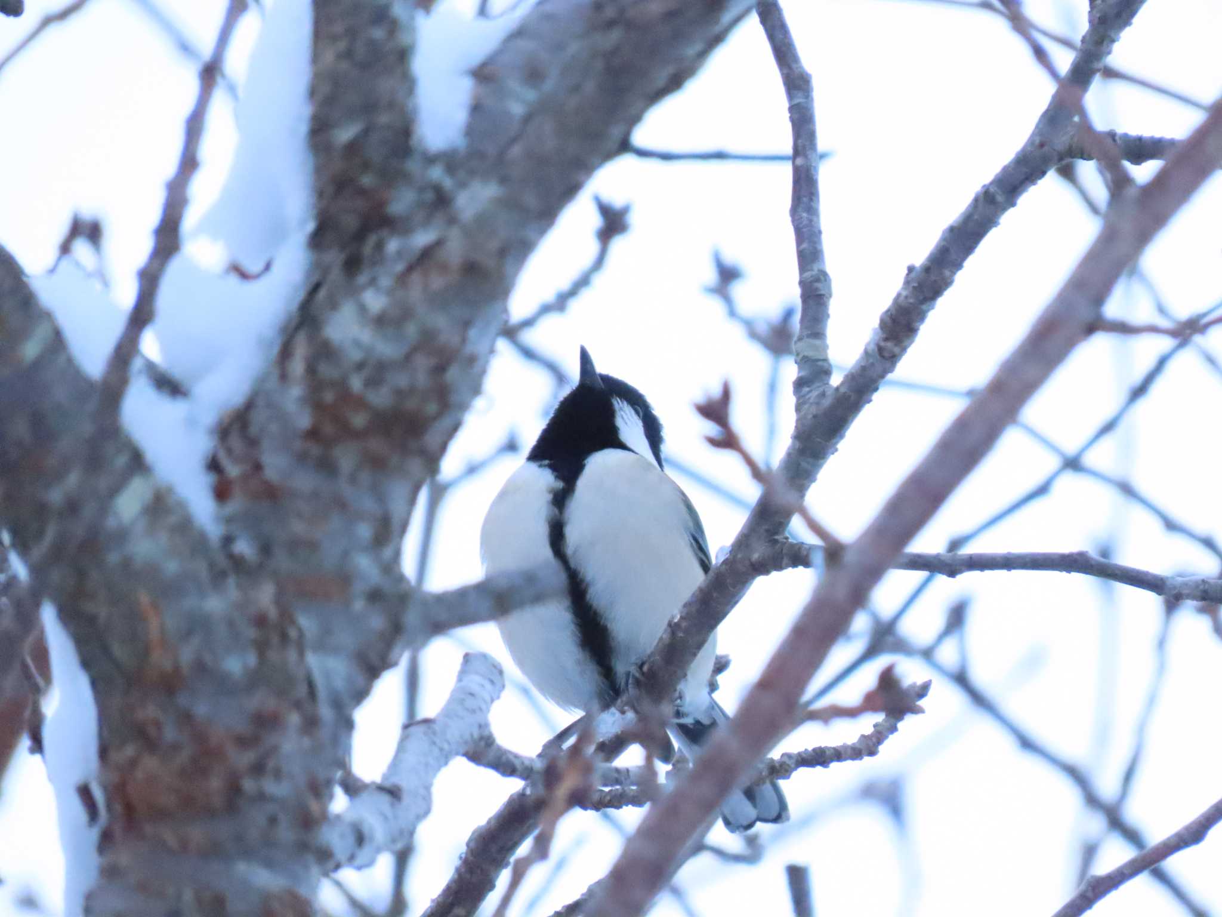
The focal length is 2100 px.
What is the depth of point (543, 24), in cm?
28.8
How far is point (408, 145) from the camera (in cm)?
28.6
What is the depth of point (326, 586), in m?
0.282
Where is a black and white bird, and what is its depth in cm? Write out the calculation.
Position in the image: (608, 564)
Endpoints: (583, 347), (730, 828)
Size in pixels = √((730 − 583)² + (828 − 347)²) = 503 px
Physical size ≈ 11.5 cm
Depth = focal length × physical size ÷ size in pixels = 2100 × 11.5 ÷ 503 = 48.0 cm
